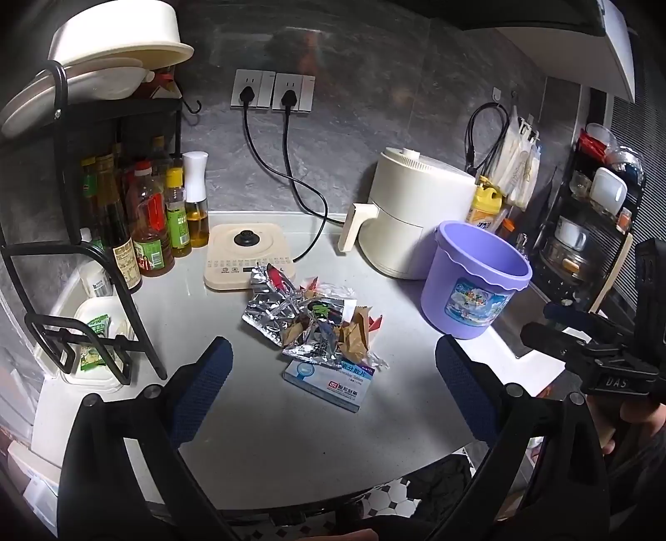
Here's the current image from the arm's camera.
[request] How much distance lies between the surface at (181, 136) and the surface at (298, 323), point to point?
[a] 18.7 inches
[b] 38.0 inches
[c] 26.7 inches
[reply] a
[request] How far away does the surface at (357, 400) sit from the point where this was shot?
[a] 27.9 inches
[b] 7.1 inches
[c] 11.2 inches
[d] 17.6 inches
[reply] c
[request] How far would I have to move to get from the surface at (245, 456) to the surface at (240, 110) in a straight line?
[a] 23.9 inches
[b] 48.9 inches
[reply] a
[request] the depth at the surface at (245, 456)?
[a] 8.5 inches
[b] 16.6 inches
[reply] a
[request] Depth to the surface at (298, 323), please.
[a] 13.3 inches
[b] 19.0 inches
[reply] a
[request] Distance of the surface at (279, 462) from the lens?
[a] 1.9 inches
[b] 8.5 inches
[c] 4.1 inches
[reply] b
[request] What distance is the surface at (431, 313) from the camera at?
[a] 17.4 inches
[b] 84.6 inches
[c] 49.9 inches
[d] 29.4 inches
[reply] a
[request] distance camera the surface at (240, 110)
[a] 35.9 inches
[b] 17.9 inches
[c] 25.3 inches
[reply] b
